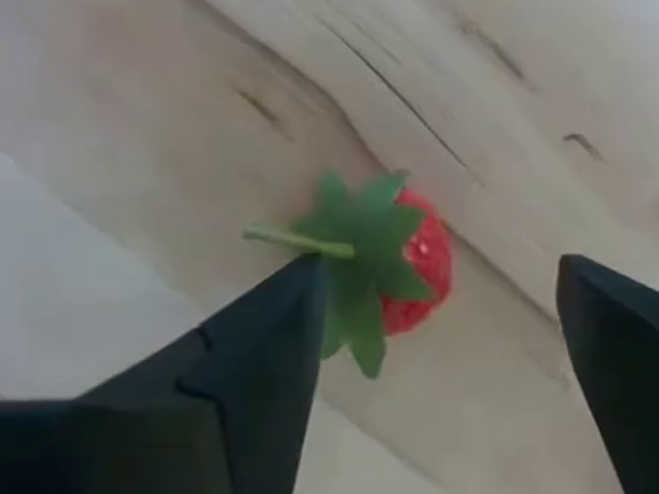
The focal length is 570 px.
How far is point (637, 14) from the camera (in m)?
0.14
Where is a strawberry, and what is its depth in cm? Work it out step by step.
Location: (373, 227)
Edges: (316, 195), (411, 329)
Apparent size = √((411 - 316)² + (329 - 195)²) = 164 px
Actual size ≈ 3.9 cm
Depth = focal length × actual size / apparent size = 570 × 3.9 / 164 = 13.6 cm
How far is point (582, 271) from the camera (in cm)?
9.8
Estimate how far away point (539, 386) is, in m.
0.16
